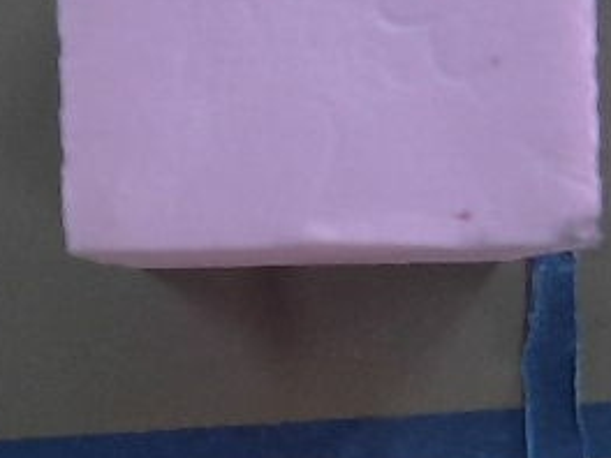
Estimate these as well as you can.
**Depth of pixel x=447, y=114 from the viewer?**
Somewhere near 12.3cm.

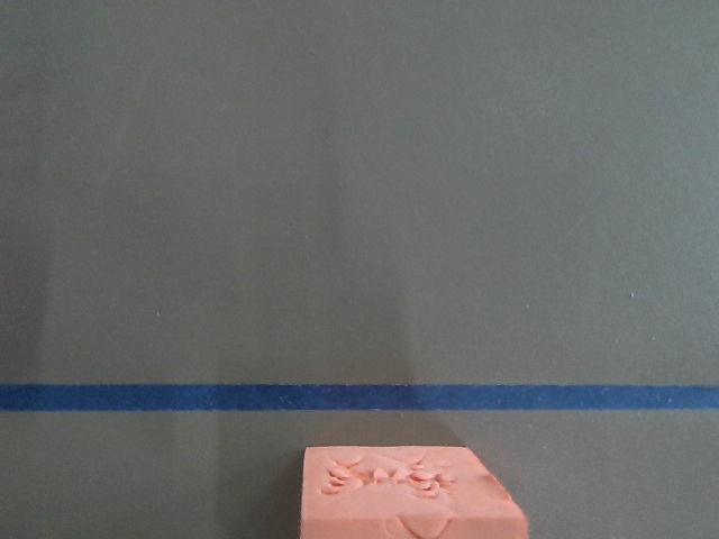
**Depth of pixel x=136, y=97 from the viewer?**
Somewhere near 18.8cm.

